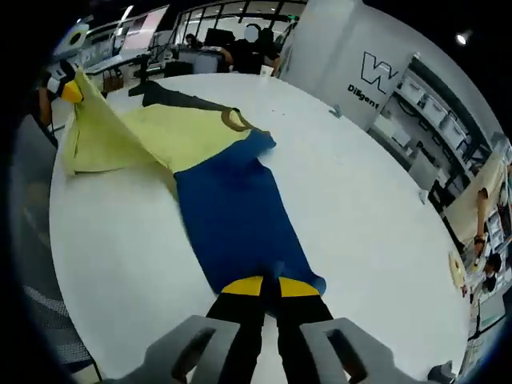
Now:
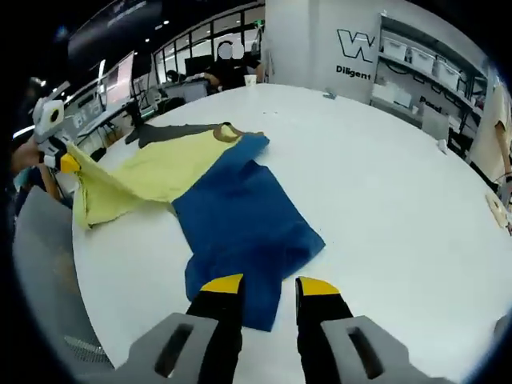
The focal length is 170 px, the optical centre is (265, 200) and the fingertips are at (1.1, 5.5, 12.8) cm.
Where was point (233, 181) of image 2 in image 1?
[236, 172]
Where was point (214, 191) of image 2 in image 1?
[216, 176]
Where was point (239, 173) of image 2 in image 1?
[243, 167]
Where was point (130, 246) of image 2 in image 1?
[115, 207]
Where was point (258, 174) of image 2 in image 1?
[261, 174]
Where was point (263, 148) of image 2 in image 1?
[268, 149]
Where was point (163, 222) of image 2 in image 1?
[156, 192]
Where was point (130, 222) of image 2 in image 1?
[119, 180]
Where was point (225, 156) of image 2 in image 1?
[234, 146]
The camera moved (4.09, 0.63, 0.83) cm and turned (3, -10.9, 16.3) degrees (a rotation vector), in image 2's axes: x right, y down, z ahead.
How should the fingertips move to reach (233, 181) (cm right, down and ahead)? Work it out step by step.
Same point in image 1: (236, 172)
Lens distortion: small
Without the rotation = (236, 172) rotated by (-3, 10.9, -16.3) degrees = (263, 186)
Shift in x = 263 - 233 = 30 px
Pixels from centre = 263 - 265 = -2 px
Depth = (focal length * move right - pixels from centre * move ahead) / shift = (170 * 4.09 - (-2) * 0.83) / 30 = (695.3 - (-1.66)) / 30 = 696.96 / 30 = 23.2 cm
Right of the camera = (x - centre x) * depth / focal length = (233 - 265) * 23.2 / 170 = -4.4 cm
Down from the camera = (y - centre y) * depth / focal length = (181 - 200) * 23.2 / 170 = -2.6 cm
Offset = (right, down, depth) - fingertips = (-4.4, -2.6, 23.2) - (1.1, 5.5, 12.8) = (-5.5, -8.1, 10.4) cm
Would the fingertips close on that exact spot? no
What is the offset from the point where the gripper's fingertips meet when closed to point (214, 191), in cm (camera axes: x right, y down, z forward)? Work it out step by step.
Same point in image 1: (216, 176)
Lens distortion: small
Without the rotation = (216, 176) rotated by (-3, 10.9, -16.3) degrees = (246, 195)
Shift in x = 246 - 214 = 32 px
Pixels from centre = 246 - 265 = -19 px
Depth = (focal length * move right - pixels from centre * move ahead) / shift = (170 * 4.09 - (-19) * 0.83) / 32 = (695.3 - (-15.77)) / 32 = 711.07 / 32 = 22.2 cm
Right of the camera ~ -6.9 cm
Down from the camera ~ -1.3 cm
Offset = (right, down, depth) - fingertips = (-6.9, -1.3, 22.2) - (1.1, 5.5, 12.8) = (-8.0, -6.8, 9.4) cm
Would the fingertips close on that exact spot? no
